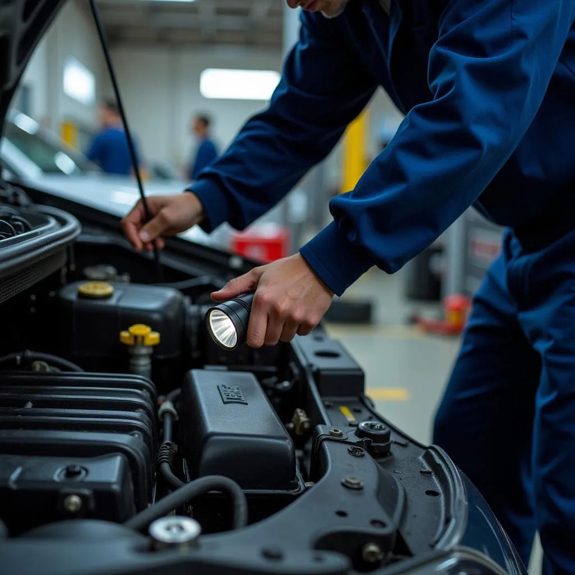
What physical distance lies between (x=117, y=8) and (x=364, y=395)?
12521 mm

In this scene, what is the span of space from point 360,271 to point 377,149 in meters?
10.7

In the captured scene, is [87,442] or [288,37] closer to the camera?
[87,442]

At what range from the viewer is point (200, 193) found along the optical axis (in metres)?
1.48

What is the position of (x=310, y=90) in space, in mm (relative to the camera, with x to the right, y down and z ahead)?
(52, -441, 1487)

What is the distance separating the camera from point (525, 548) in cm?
147

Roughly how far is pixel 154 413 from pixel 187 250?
0.92 m

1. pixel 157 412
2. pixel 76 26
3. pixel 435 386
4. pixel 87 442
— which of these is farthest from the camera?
pixel 76 26

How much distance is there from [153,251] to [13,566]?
1.17 metres

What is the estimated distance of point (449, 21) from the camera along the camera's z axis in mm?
1002

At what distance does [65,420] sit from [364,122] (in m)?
7.34

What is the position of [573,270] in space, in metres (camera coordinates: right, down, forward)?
(0.50, -0.03, 1.17)

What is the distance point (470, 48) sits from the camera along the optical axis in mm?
952

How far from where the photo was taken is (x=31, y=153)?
13.8 ft

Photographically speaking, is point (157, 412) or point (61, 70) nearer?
point (157, 412)

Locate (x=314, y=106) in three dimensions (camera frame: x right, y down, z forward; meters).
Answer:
(0.06, -0.41, 1.50)

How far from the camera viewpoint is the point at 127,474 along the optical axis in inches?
30.2

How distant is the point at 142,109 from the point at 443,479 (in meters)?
15.0

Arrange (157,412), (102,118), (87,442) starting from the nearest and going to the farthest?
(87,442), (157,412), (102,118)

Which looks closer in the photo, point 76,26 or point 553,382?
point 553,382

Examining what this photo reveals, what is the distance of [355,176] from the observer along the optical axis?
24.7 feet

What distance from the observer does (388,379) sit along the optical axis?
361 cm

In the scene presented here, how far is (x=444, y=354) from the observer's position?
13.8 feet
